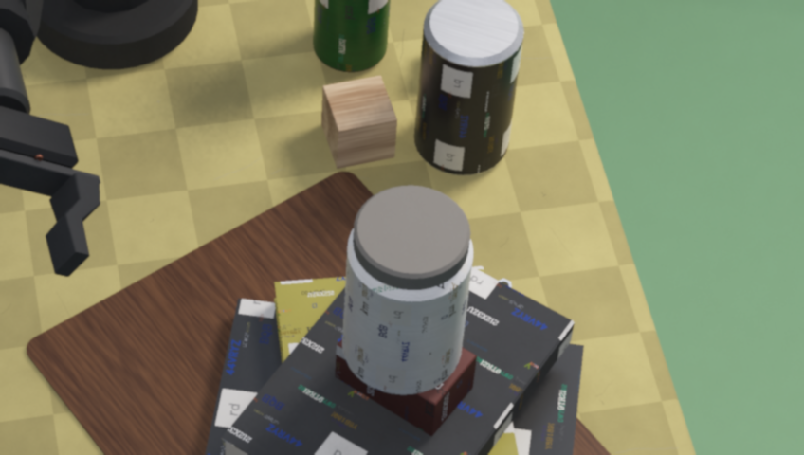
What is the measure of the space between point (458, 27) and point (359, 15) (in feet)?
0.346

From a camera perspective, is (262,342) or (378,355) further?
(262,342)

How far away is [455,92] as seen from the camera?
5.241 feet

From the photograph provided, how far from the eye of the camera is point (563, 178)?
1.673 m

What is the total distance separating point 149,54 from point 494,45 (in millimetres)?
268

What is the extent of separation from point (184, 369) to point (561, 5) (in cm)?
133.2

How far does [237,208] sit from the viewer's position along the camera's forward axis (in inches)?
64.68

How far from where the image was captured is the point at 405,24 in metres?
1.752

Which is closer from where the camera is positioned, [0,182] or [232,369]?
[0,182]

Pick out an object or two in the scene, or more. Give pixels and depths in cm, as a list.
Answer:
- block (358,121): 164.1 cm
- jar (407,289): 136.0 cm

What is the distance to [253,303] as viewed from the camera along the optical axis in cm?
157.6

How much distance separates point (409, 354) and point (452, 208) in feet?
0.302

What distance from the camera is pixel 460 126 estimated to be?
5.325 ft

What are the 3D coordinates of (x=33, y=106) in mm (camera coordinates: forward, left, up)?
(1688, 256, 84)

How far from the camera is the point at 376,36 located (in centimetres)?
169.6

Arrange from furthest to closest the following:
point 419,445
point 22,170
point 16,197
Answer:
point 16,197, point 419,445, point 22,170

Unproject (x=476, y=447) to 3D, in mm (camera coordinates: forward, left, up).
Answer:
(1470, -45, -133)

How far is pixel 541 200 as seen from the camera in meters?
1.660
